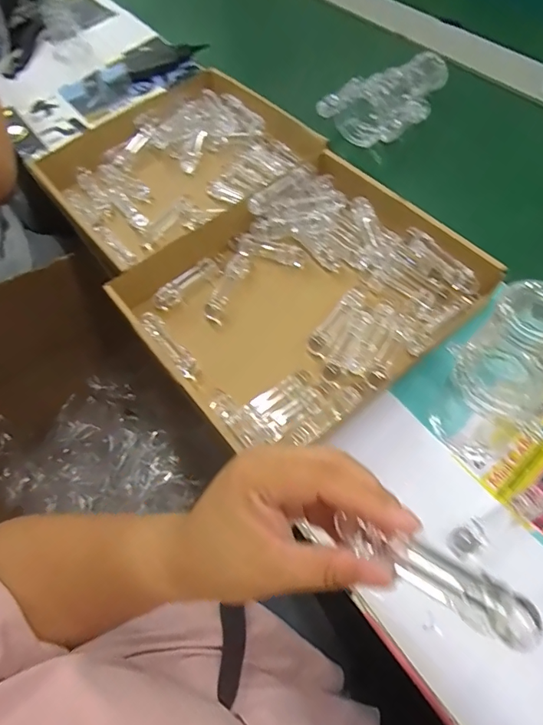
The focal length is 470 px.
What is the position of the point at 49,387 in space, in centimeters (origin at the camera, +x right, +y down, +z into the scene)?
(-44.4, 5.0, 94.0)

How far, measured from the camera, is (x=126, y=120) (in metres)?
0.691

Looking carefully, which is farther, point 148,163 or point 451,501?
point 148,163

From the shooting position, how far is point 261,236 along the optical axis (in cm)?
55.7

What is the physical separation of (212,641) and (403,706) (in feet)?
0.680

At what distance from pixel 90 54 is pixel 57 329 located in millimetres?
564

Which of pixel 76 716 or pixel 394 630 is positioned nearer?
pixel 76 716

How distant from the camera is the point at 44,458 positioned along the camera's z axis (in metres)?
0.950

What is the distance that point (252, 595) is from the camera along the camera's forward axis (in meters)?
0.229

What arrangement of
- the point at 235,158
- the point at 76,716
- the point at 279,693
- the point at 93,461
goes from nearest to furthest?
the point at 76,716 < the point at 279,693 < the point at 235,158 < the point at 93,461

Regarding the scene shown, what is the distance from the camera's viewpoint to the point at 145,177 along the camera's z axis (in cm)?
67.8

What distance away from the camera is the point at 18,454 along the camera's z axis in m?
0.948

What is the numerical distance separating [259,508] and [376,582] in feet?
0.203

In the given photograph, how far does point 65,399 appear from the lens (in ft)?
3.198

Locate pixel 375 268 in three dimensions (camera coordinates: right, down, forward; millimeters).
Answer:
(116, -105, 526)

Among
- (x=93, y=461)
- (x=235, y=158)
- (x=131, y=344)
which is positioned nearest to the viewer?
(x=235, y=158)

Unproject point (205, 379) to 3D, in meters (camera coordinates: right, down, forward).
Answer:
(-0.072, 0.018, 0.510)

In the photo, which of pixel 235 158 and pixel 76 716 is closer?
pixel 76 716

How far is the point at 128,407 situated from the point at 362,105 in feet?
2.389

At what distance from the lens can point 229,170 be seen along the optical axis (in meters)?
0.657

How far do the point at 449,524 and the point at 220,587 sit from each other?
23.5 centimetres

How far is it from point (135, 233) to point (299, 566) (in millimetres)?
492

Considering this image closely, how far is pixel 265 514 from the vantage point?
0.222m
